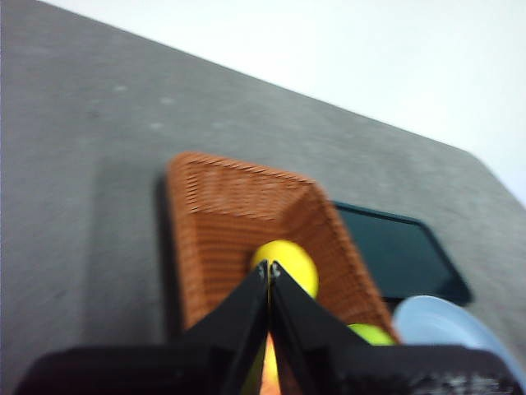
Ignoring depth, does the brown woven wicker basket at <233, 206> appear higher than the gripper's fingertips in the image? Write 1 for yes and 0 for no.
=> 1.
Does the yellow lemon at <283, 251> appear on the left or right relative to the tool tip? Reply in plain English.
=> I'd say right.
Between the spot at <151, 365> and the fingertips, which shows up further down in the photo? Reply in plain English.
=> The spot at <151, 365> is further down in the photo.
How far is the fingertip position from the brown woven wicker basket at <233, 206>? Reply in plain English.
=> 12.2 inches, roughly.
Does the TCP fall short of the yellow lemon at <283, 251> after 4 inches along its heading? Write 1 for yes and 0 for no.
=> 1
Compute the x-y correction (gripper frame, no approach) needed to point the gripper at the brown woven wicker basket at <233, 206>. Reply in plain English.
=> The gripper should go 1.7 inches to the left and 3.5 inches down.
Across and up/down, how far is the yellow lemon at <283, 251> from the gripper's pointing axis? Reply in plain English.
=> In the tool frame, pointing the fingers straight at the yellow lemon at <283, 251> calls for a shift of 0.5 inches to the right and 3.8 inches down.
